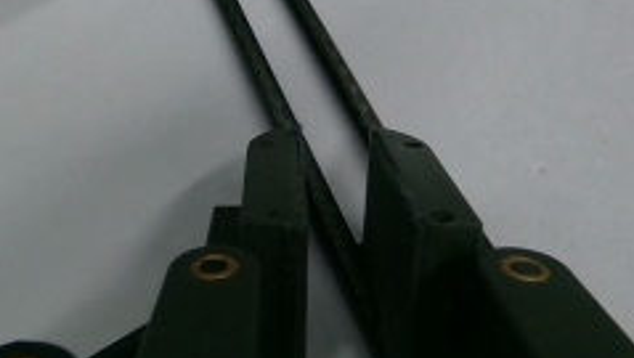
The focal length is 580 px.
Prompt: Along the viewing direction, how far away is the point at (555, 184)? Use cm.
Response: ~12.4 cm

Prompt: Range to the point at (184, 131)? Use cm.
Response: ~12.0 cm

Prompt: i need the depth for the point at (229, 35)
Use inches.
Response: ~5.1 in

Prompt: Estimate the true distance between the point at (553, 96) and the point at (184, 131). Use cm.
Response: ~8.3 cm

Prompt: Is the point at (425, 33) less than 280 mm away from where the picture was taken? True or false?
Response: true

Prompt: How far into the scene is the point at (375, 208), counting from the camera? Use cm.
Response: ~9.0 cm

